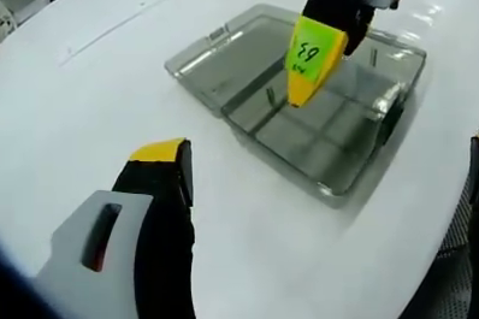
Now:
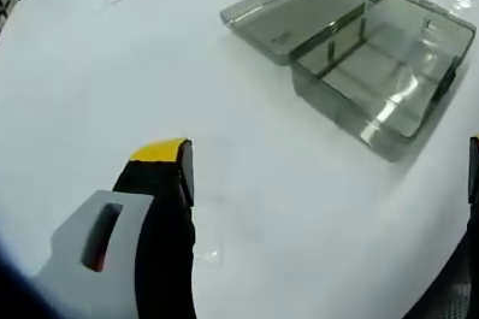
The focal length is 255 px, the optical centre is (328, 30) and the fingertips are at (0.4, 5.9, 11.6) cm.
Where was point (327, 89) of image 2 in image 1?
[260, 146]
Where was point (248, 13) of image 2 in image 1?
[191, 62]
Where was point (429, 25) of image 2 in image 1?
[376, 56]
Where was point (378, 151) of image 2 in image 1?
[321, 199]
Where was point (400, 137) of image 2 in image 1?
[340, 187]
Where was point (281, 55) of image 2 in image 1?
[216, 108]
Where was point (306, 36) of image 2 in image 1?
[244, 83]
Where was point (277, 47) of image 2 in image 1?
[215, 98]
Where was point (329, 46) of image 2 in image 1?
[267, 92]
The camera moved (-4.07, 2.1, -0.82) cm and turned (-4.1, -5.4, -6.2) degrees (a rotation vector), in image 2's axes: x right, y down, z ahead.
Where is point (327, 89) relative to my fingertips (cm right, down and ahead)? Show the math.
Match in image 1: (260, 146)
Lens distortion: too large to triangulate
Depth ≈ 17.6 cm
Right of the camera = (x - centre x) · depth / focal length = (327 - 328) · 17.6 / 255 = -0.1 cm
Down from the camera = (y - centre y) · depth / focal length = (89 - 30) · 17.6 / 255 = 4.1 cm
From the fingertips = (right, down, depth) - fingertips = (-0.1, 4.1, 17.6) - (0.4, 5.9, 11.6) = (-0.5, -1.8, 6.0) cm
Between the fingers? no
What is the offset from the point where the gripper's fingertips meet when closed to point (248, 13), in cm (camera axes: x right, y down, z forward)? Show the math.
Match in image 1: (191, 62)
Lens distortion: too large to triangulate
Depth ≈ 27.5 cm
Right of the camera ≈ -9.0 cm
Down from the camera ≈ -1.8 cm
From the fingertips = (right, down, depth) - fingertips = (-9.0, -1.8, 27.5) - (0.4, 5.9, 11.6) = (-9.4, -7.7, 15.9) cm
Between the fingers? no
